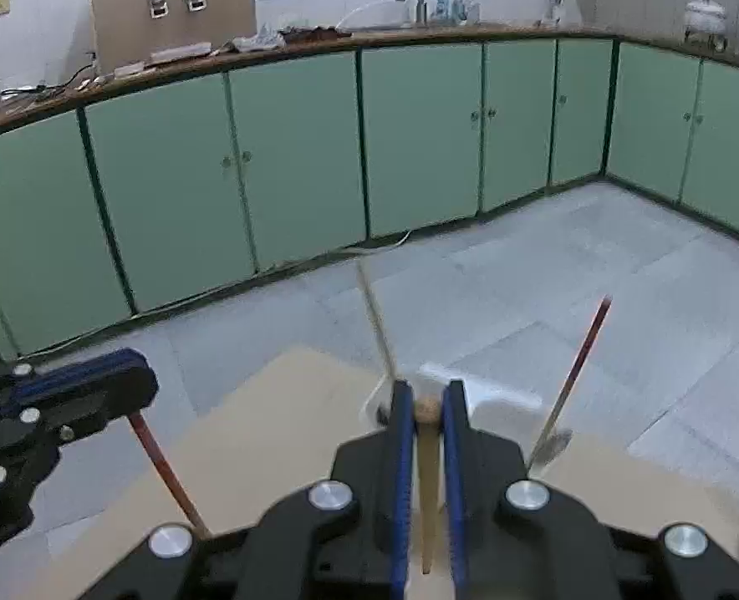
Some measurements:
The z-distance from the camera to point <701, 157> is 6.1 ft.
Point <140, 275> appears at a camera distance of 5.0 ft.
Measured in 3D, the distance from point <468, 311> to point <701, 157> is 4.4 ft.
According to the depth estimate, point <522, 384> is 4.2 ft from the camera.
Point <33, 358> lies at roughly 4.7 ft from the camera.
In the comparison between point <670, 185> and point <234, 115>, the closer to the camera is point <234, 115>.
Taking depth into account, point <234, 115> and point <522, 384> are 3.7 ft apart.
